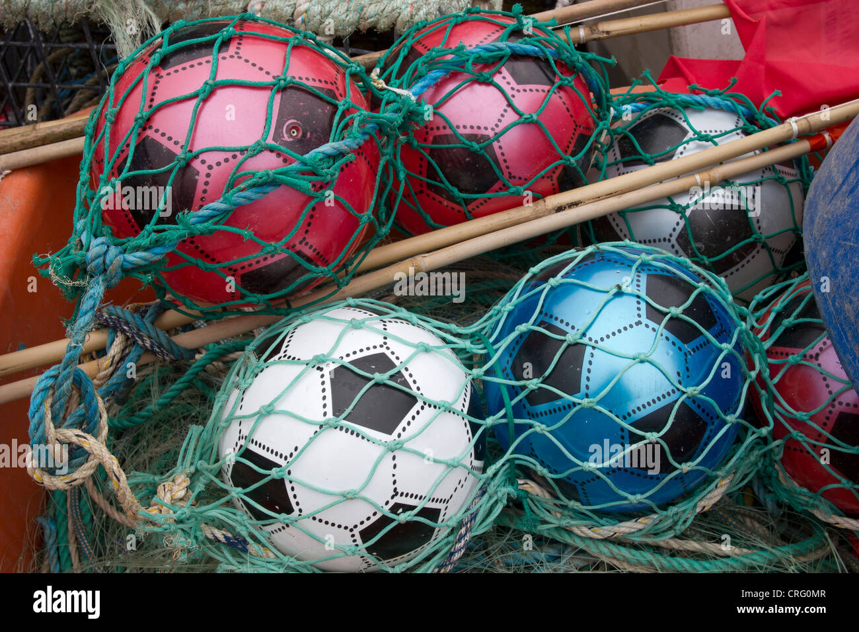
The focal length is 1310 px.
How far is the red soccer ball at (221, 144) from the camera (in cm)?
91.1
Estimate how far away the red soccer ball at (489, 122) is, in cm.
102.8
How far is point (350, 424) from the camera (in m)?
0.903
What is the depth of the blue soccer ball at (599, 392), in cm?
93.1
